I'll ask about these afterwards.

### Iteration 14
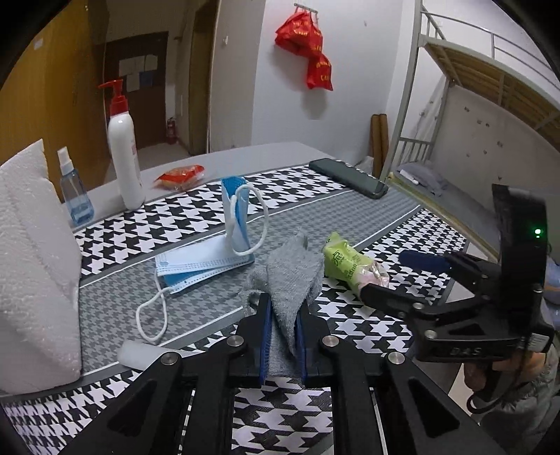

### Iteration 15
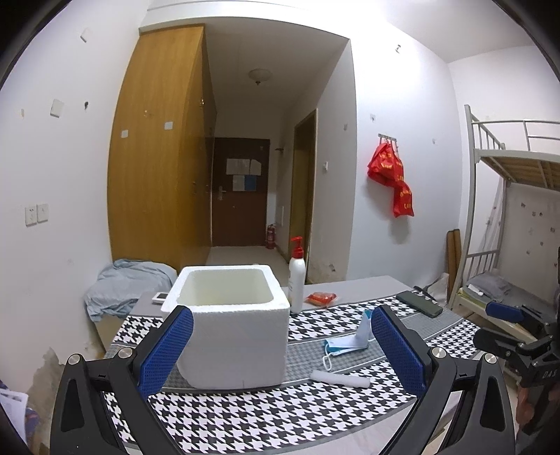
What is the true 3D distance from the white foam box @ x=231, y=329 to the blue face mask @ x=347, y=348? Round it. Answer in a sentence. The direct distance between the white foam box @ x=231, y=329 and the blue face mask @ x=347, y=348 works out to 26 cm.
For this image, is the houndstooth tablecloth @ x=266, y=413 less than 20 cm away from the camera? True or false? False.
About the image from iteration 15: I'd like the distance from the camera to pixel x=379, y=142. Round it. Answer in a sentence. In camera coordinates, pixel x=379, y=142 has a depth of 146 cm.
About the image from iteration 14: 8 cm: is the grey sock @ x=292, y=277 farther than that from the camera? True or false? True.
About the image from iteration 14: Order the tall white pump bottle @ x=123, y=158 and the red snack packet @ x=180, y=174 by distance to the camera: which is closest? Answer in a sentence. Of the tall white pump bottle @ x=123, y=158 and the red snack packet @ x=180, y=174, the camera is closer to the tall white pump bottle.
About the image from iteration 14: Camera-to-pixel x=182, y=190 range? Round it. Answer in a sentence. Pixel x=182, y=190 lies at roughly 32 cm from the camera.
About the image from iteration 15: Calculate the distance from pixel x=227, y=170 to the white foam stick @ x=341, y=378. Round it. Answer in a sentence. The actual distance between pixel x=227, y=170 and the white foam stick @ x=341, y=378 is close to 393 cm.
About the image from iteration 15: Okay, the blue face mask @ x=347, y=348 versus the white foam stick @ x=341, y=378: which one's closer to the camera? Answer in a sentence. Looking at the blue face mask @ x=347, y=348 and the white foam stick @ x=341, y=378, the camera sits closer to the white foam stick.
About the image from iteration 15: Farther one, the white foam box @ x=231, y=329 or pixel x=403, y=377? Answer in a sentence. Between the white foam box @ x=231, y=329 and pixel x=403, y=377, the more distant from the lens is the white foam box @ x=231, y=329.
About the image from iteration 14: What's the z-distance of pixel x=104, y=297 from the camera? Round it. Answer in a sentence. Pixel x=104, y=297 is at a depth of 16 cm.
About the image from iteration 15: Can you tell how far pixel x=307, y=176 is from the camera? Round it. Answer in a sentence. Pixel x=307, y=176 lies at roughly 289 cm from the camera.
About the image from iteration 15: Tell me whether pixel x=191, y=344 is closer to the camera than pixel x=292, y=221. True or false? True.
